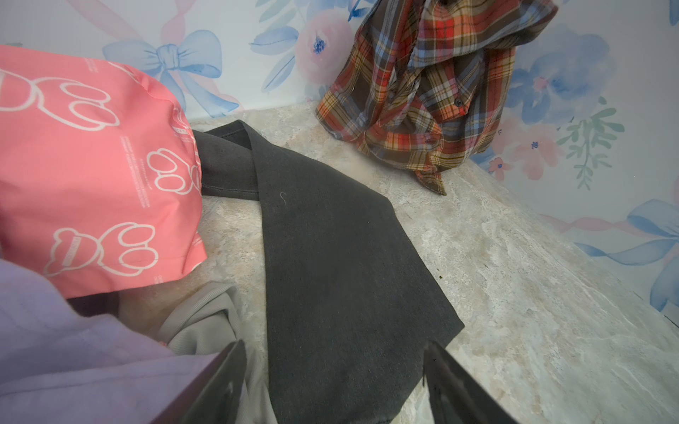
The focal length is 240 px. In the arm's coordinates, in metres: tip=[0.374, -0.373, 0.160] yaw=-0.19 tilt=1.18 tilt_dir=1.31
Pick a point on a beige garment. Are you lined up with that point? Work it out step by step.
Beige garment: at (205, 319)
Spot straight below the gripper: (302, 396)
Gap right in the picture ≈ -0.084 m
Gap up in the picture ≈ 0.045 m
Picture right, in the arm's axes = (cos(yaw), sin(yaw)) = (cos(-0.19), sin(-0.19)) = (0.982, -0.189)
Picture up, in the arm's axes = (-sin(yaw), cos(yaw)) = (0.189, 0.982)
Move = gap right · picture right + gap up · picture up = -0.084 · (0.982, -0.189) + 0.045 · (0.189, 0.982) = (-0.074, 0.060) m
Target = tip + move = (0.374, -0.373) + (-0.074, 0.060) = (0.300, -0.313) m
Length of the move = √((-0.074)² + 0.060²) = 0.095 m
Lined up (within 0.02 m)? 0.095 ≥ 0.02, so no
